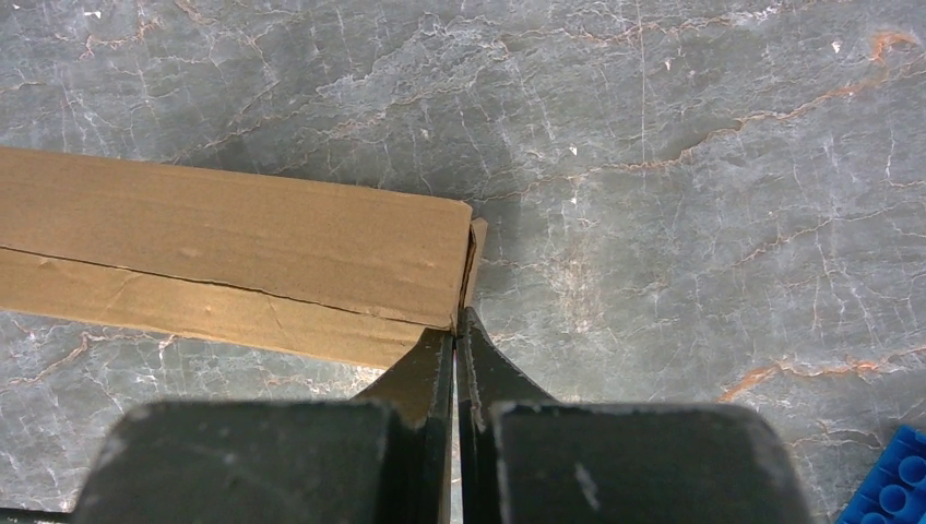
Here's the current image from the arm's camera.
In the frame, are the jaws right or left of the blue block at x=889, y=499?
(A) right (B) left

B

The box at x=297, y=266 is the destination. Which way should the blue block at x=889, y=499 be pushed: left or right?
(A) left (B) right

A

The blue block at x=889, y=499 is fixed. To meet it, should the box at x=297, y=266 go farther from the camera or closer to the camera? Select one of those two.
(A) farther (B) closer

A

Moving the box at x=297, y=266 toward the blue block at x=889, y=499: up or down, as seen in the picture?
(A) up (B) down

B

